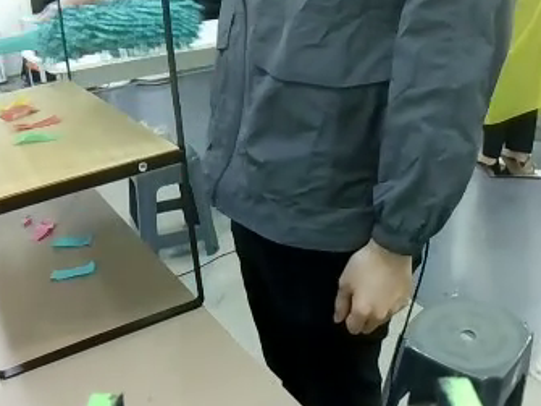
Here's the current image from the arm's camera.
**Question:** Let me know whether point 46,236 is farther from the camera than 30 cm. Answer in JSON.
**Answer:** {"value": true}

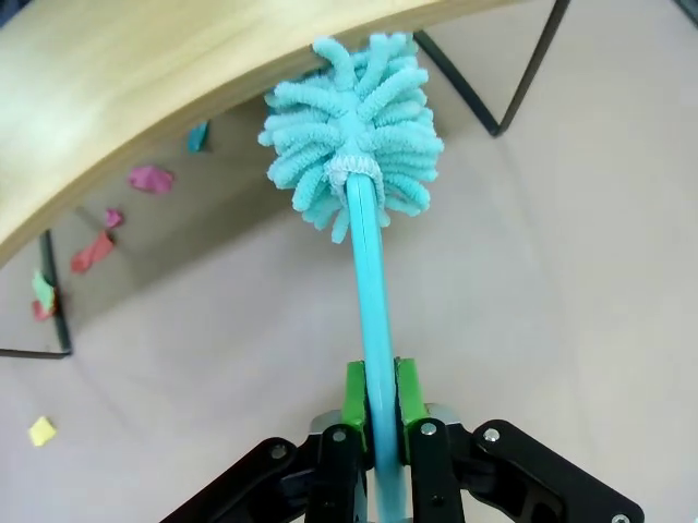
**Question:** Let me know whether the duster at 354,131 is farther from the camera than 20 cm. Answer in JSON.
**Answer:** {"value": false}

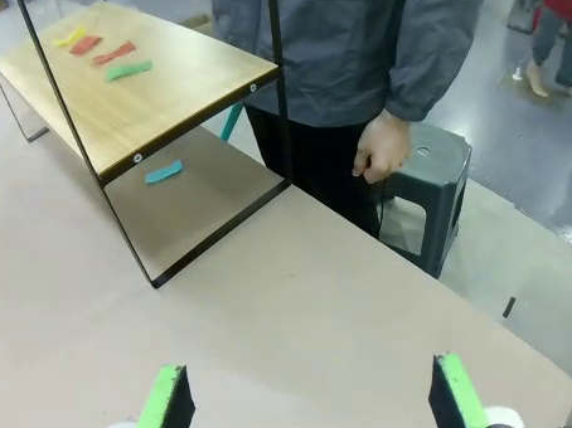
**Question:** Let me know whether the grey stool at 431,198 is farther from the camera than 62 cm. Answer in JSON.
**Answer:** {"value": true}

